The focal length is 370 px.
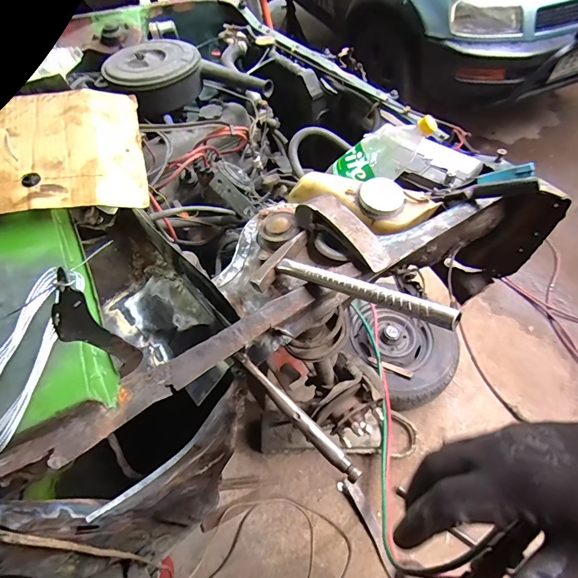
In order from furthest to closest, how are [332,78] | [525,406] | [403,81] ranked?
[403,81], [525,406], [332,78]

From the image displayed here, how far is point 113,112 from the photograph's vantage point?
54.9 cm

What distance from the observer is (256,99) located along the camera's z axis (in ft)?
3.25

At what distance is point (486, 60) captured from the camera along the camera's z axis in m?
2.00

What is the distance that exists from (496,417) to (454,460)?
1.47 m

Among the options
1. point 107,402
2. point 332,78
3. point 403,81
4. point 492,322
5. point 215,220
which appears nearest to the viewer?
point 107,402

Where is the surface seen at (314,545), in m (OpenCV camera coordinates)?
(0.079, 0.803, 1.168)

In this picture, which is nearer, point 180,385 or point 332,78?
point 180,385

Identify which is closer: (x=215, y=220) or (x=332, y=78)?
(x=215, y=220)

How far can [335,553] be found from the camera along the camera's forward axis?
3.802 ft

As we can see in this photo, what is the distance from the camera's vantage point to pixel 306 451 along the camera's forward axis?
1309 millimetres

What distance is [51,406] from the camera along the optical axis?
0.37 m

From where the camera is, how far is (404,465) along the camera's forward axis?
4.310 feet

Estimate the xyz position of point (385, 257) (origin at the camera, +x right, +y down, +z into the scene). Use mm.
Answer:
(136, -45, 528)

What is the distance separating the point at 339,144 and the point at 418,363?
2.909ft

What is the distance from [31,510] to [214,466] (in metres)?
0.24

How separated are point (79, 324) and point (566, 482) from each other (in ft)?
1.22

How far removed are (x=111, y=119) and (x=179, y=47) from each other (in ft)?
1.85

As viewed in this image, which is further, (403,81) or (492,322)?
(403,81)

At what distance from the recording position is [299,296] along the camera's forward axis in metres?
0.49

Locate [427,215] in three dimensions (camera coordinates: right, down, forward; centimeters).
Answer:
(23.4, -12.4, 62.8)

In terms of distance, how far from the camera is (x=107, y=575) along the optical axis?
613mm

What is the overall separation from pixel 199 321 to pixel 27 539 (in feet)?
0.98
